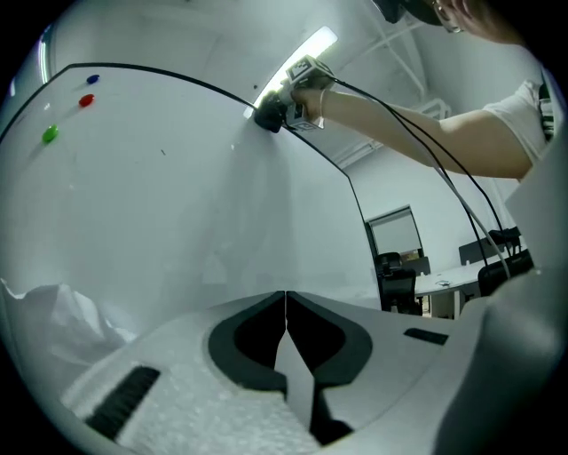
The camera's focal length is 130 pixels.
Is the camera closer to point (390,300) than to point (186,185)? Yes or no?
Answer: No
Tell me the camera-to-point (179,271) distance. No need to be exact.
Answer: 0.11 m
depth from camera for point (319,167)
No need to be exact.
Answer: 0.44 m
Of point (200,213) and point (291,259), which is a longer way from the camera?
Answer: Point (291,259)
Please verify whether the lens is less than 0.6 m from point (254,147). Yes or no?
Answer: Yes
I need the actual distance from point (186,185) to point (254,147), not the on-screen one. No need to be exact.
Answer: 0.16 m
